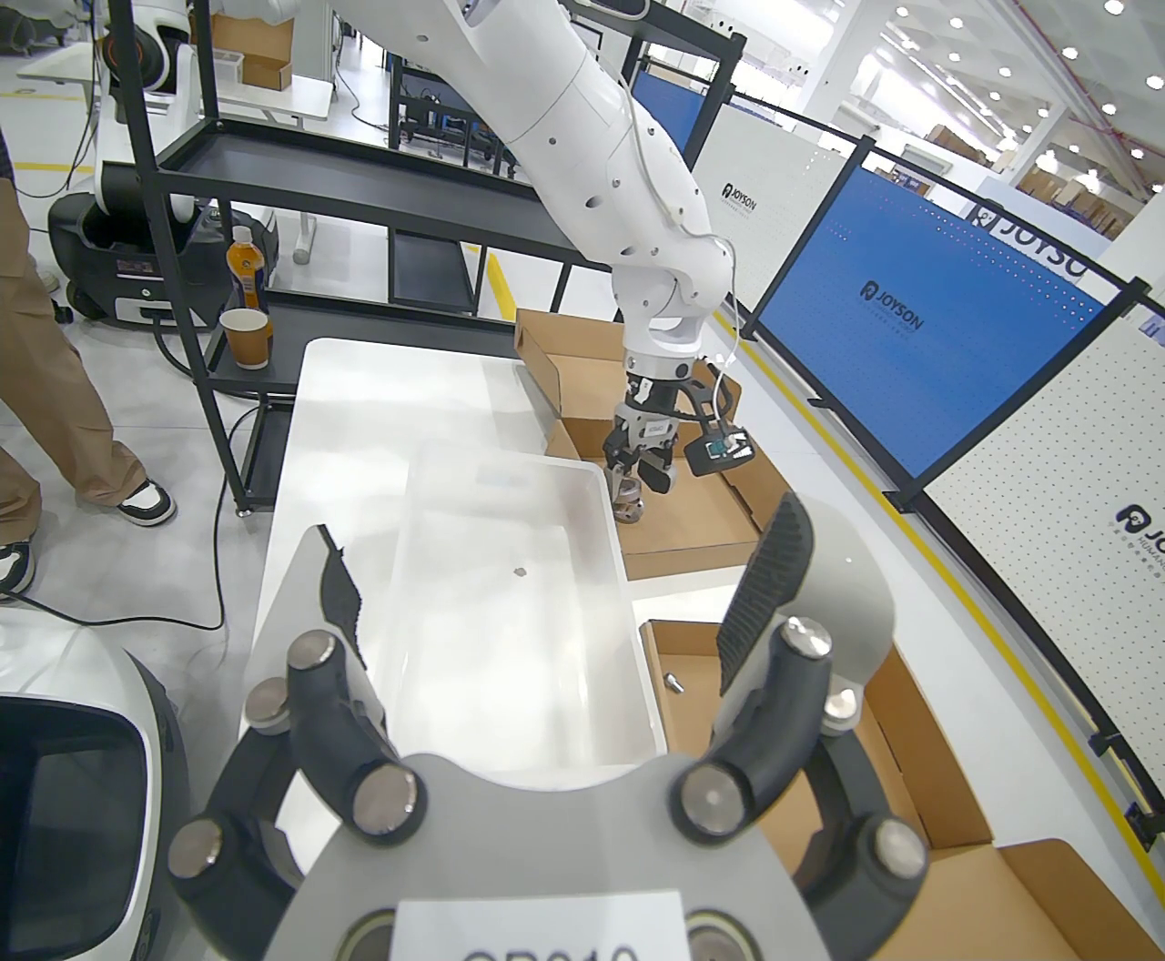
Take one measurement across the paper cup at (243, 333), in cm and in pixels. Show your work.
True size ≈ 10.8 cm
Opposite edges: (243, 308), (245, 369)
Size in pixels = √((245 − 243)² + (369 − 308)²) = 61 px
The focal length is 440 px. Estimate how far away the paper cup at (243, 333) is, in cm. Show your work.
Distance from the camera = focal length × true size / size in pixels = 440 × 10.8 / 61 = 77.9 cm
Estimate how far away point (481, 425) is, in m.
0.584
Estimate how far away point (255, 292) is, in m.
0.825
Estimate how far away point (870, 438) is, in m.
1.981
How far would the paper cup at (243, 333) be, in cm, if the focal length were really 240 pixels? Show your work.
Distance from the camera = focal length × true size / size in pixels = 240 × 10.8 / 61 = 42.5 cm
